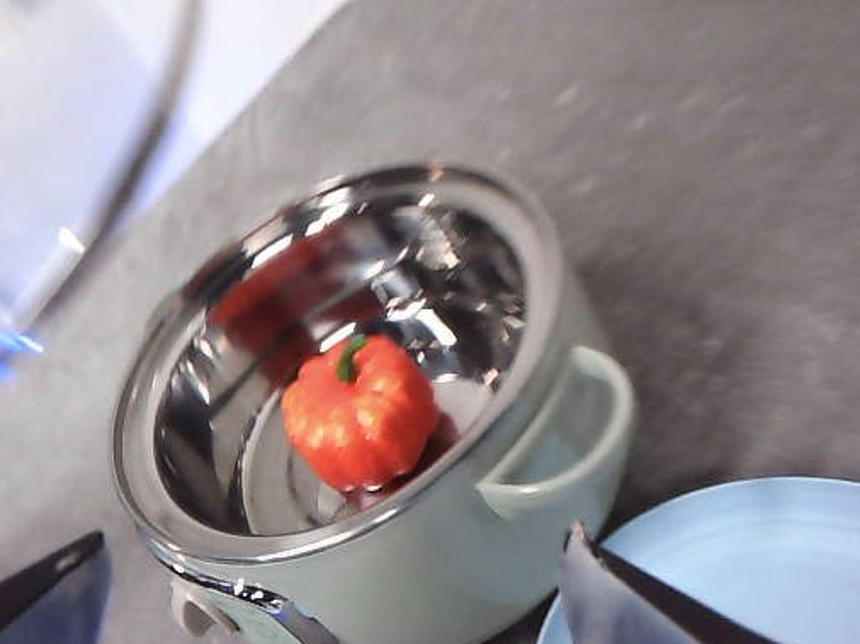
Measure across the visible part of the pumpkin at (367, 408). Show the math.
Actual size ~ 7.4 cm
Edge pixels: (304, 462), (417, 367)
Size in pixels = sqrt((417 - 304)**2 + (462 - 367)**2) = 148 px
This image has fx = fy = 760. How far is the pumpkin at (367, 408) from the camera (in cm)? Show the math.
Depth = focal length * actual size / size in pixels = 760 * 7.4 / 148 = 38.0 cm
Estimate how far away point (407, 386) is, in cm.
37.3
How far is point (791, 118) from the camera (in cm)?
47.4
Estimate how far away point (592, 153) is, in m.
0.543
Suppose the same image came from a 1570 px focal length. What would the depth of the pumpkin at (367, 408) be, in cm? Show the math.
Depth = focal length * actual size / size in pixels = 1570 * 7.4 / 148 = 78.5 cm
